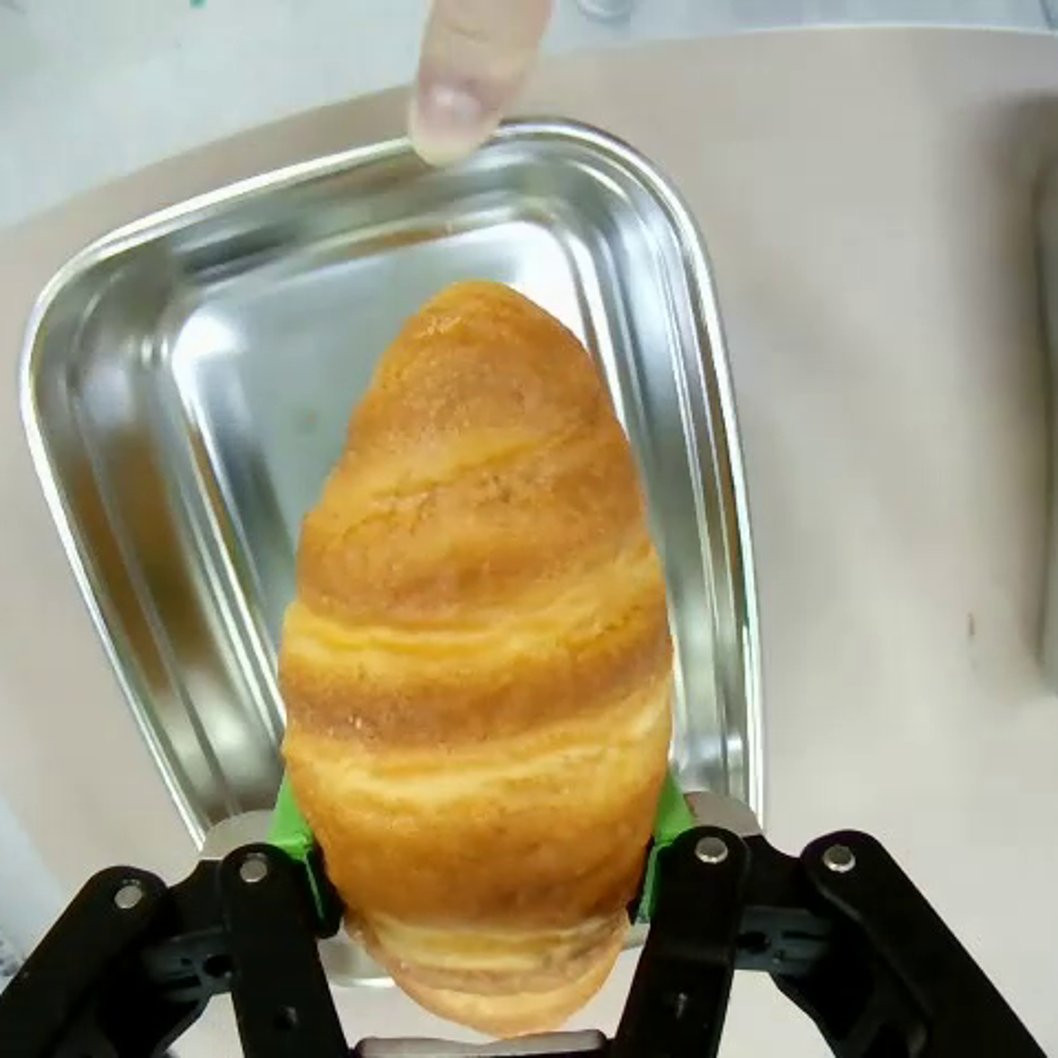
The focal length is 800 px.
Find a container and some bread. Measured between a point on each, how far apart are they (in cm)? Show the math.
Container: at (135, 422), depth ≈ 17.2 cm
Bread: at (474, 664), depth ≈ 9.7 cm
Difference across the image ≈ 8.2 cm
Depth difference = 17.2 - 9.7 = 7.5 cm
Distance = √(difference across the image² + depth difference²) = √(8.2² + 7.5²) = 11.1 cm
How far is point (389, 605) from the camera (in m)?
0.100
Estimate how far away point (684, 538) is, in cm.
18.4
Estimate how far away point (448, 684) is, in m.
0.098
